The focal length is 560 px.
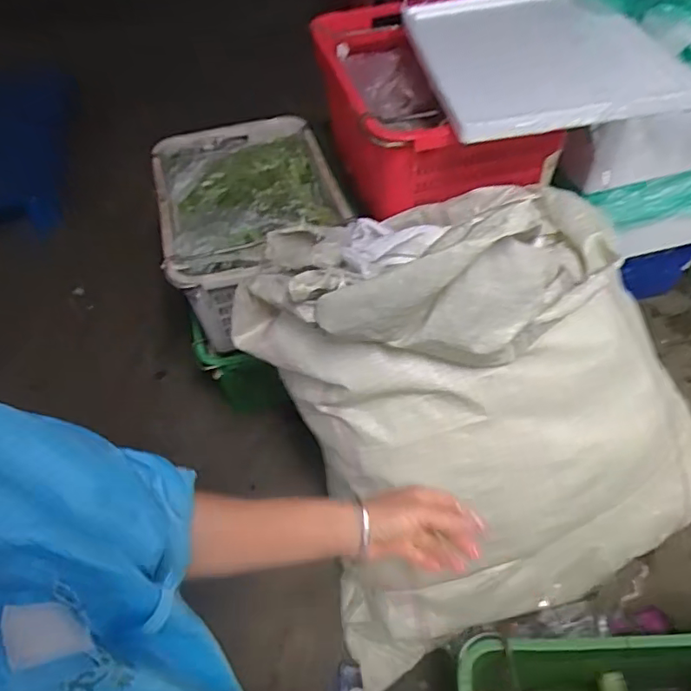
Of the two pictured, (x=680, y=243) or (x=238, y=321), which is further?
(x=680, y=243)

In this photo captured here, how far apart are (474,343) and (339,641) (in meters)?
0.804

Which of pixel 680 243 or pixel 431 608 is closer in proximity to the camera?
pixel 431 608

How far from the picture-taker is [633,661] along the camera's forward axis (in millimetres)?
1032

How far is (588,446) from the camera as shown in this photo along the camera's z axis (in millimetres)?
993

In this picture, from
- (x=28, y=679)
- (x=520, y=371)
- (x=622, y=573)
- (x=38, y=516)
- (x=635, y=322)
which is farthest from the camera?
(x=622, y=573)

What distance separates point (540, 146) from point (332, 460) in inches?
27.36

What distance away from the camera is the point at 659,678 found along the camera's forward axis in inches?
44.68

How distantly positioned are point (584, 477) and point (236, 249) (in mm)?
817

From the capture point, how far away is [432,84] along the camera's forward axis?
1.059 metres

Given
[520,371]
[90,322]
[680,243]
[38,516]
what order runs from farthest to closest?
1. [90,322]
2. [680,243]
3. [520,371]
4. [38,516]

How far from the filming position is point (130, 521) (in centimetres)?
29.3

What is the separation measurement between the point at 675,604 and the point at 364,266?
3.601ft

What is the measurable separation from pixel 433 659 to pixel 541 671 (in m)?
0.218

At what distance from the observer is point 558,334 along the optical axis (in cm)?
97.7

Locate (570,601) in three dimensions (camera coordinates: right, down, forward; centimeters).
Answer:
(46.1, 52.3, 114.9)

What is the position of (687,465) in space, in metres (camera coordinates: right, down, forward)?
(0.755, 0.265, 1.238)

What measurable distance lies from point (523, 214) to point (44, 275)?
71.68 inches

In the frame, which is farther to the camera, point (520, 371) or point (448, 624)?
point (448, 624)

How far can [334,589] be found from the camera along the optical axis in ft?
4.181

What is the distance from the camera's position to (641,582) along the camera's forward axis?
130.0 centimetres

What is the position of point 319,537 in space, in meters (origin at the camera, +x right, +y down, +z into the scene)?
(-0.022, 0.165, 0.482)

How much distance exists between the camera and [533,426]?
94.9 cm
